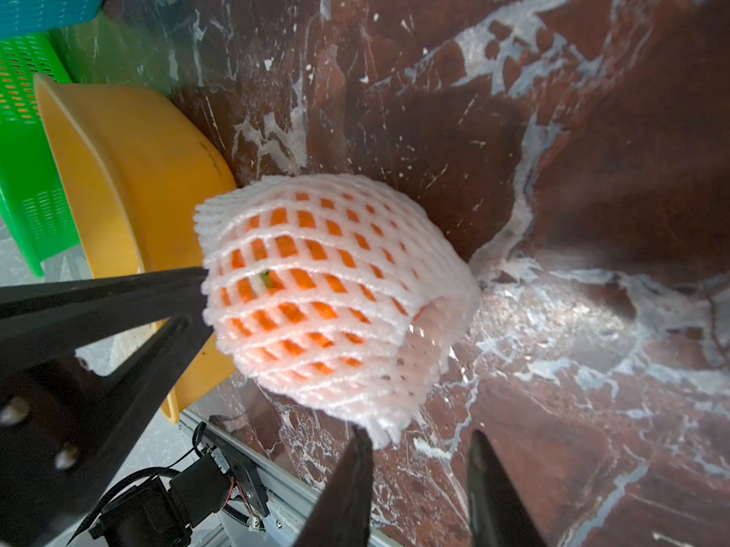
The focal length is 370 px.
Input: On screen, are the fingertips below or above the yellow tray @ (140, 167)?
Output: Below
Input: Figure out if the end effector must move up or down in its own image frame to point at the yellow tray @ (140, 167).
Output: Up
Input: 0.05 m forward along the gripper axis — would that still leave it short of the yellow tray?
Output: Yes
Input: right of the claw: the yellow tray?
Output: No
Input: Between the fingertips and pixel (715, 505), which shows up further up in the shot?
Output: The fingertips
